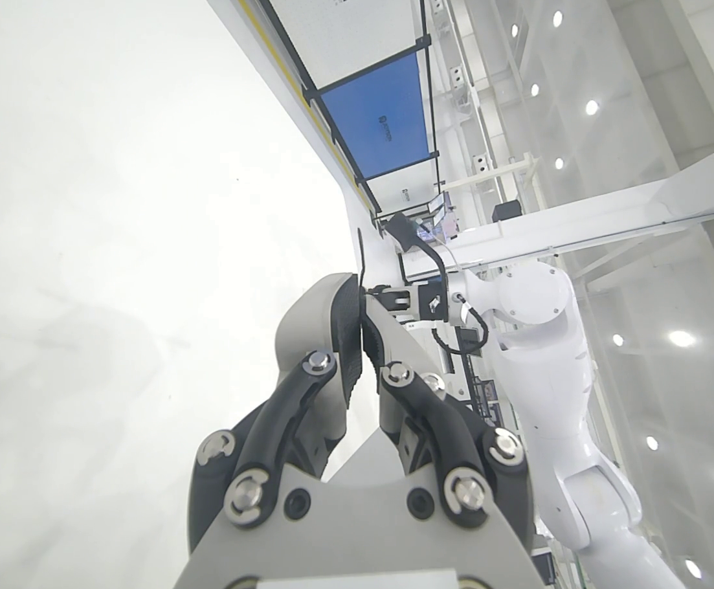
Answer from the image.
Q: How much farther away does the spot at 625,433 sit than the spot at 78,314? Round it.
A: 11 ft
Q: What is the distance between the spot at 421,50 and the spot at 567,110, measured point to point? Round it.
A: 7 ft
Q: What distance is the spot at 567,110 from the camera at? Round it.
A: 11 ft
